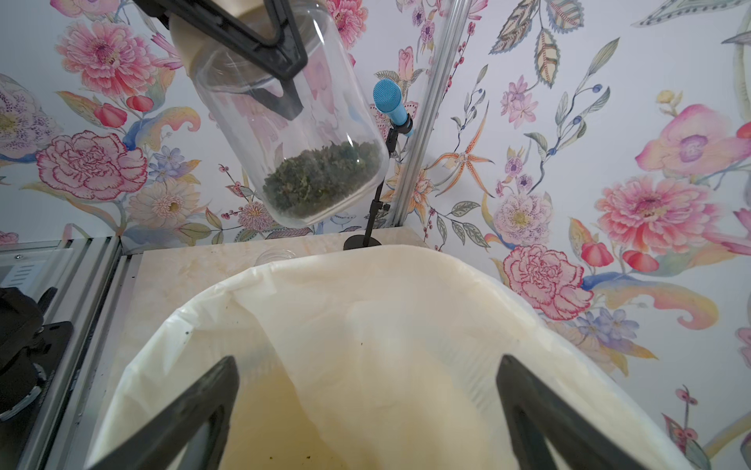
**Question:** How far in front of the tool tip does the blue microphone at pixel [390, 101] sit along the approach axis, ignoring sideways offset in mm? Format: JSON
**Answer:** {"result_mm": 424}

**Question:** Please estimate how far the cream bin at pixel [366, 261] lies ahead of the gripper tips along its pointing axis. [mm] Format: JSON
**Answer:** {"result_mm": 125}

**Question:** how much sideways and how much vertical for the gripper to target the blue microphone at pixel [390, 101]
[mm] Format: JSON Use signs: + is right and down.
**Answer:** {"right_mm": 35, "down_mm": -65}

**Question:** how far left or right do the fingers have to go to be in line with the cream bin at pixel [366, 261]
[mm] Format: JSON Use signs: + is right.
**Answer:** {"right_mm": -2}

